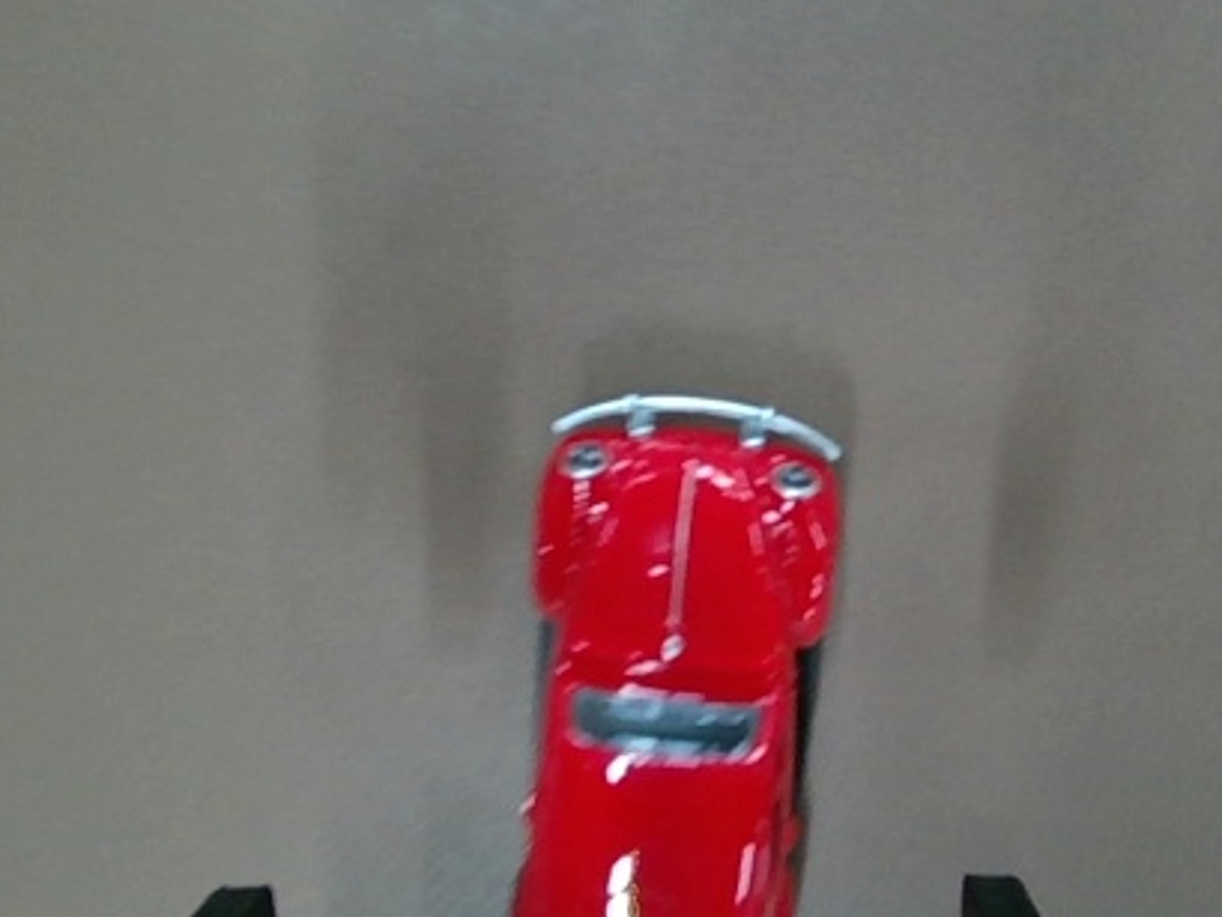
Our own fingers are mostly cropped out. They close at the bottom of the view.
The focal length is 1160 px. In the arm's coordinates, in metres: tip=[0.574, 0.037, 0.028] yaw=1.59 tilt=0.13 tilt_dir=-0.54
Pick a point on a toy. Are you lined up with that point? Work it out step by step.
Toy: pixel (670, 754)
Where the gripper would land: (626, 904)
Error right in the image ~ 0.006 m
Error up in the image ~ 0.022 m
Image right, in the arm's axes = (cos(yaw), sin(yaw)) = (cos(1.59), sin(1.59)) = (-0.019, 1.000)
Image up, in the arm's axes = (-sin(yaw), cos(yaw)) = (-1.000, -0.019)
Move = error right * image right + error up * image up = 0.006 * (-0.019, 1.000) + 0.022 * (-1.000, -0.019) = (-0.022, 0.006) m
Goal = tip + move = (0.574, 0.037) + (-0.022, 0.006) = (0.552, 0.043) m
Distance to move = sqrt((-0.022)**2 + 0.006**2) = 0.023 m
Lined up (within 0.02 m)? 0.023 >= 0.02, so no
